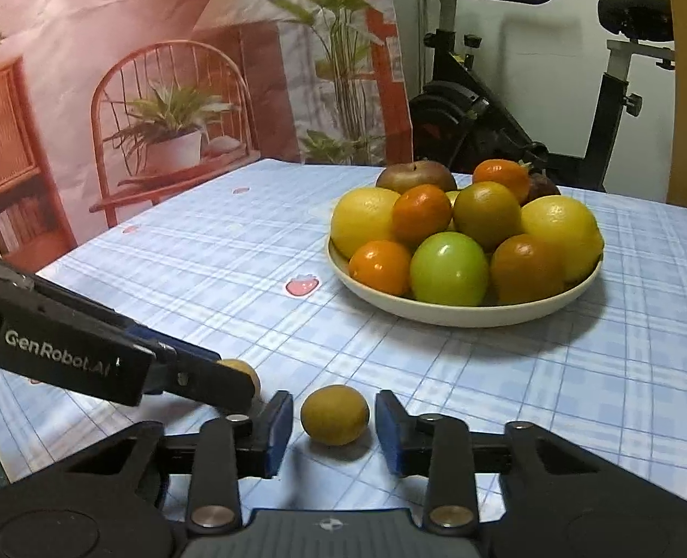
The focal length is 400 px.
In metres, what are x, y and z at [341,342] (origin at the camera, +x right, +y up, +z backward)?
(-0.001, -0.036, -0.227)

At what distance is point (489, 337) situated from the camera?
0.212m

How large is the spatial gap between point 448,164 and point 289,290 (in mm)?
1097

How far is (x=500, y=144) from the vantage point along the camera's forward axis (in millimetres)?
857

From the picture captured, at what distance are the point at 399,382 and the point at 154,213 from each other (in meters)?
0.454

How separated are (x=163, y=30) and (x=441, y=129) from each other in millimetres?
870

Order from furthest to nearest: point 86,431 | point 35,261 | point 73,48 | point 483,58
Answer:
point 483,58
point 35,261
point 73,48
point 86,431

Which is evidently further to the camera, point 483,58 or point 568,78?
point 483,58

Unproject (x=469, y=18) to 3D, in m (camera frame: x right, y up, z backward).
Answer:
(0.477, 0.975, -1.238)

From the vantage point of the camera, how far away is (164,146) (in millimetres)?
878

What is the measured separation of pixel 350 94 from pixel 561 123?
695mm

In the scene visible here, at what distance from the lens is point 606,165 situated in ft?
2.674

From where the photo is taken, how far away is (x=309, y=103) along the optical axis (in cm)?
103.6

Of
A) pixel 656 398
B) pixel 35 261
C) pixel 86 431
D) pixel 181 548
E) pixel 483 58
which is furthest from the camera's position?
pixel 483 58

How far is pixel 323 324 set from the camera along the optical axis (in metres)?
0.244

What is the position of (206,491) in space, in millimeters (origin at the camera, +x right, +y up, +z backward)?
(-23, -36, -59)

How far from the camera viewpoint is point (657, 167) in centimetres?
88.8

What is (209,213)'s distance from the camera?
0.467 meters

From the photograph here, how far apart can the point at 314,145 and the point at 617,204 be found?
866mm

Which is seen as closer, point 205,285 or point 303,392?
point 303,392

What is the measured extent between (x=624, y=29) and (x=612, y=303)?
0.778 m

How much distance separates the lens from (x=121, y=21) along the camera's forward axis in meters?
0.693
